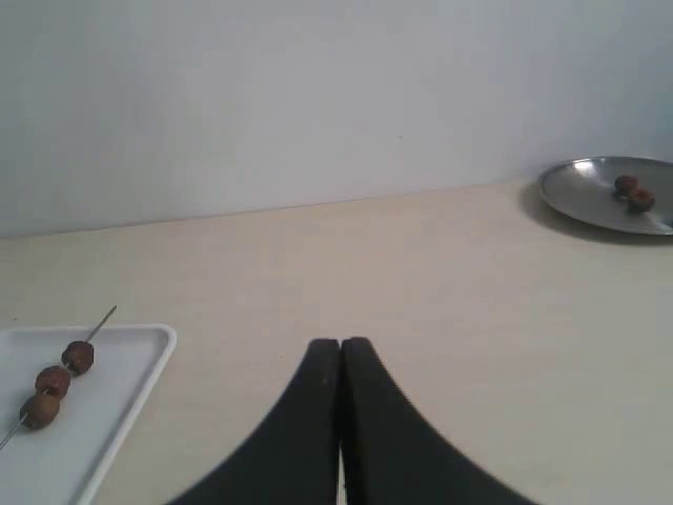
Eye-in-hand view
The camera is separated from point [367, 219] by 64.4 cm.
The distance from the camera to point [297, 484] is 6.4 cm.
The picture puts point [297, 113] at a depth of 63.4 cm.
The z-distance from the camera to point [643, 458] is 31.8 cm.
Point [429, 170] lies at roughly 67.9 cm from the camera.
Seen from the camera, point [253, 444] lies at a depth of 7.5 cm.
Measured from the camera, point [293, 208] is 69.5 cm away.
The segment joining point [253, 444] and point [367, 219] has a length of 57.3 cm.
